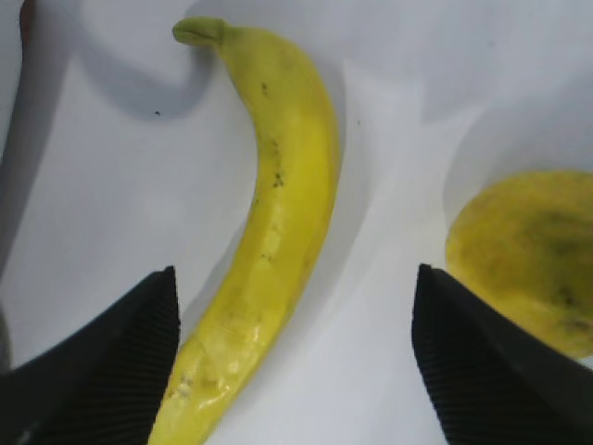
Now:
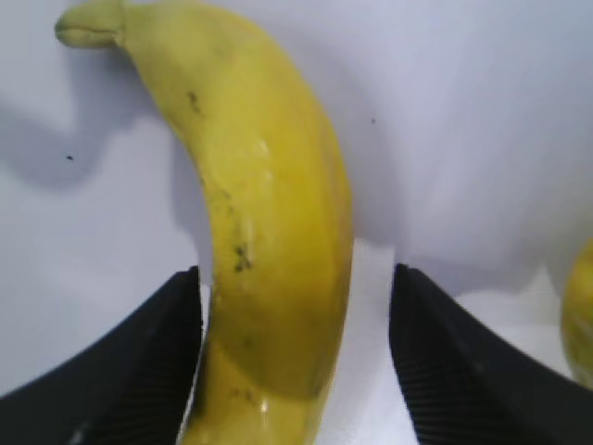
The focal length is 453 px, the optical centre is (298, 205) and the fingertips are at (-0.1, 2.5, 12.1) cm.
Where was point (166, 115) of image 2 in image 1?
[243, 94]
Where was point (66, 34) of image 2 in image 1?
[180, 34]
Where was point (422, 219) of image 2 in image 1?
[382, 191]
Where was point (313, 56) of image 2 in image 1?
[330, 71]
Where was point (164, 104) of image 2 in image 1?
[244, 87]
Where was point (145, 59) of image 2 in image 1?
[234, 59]
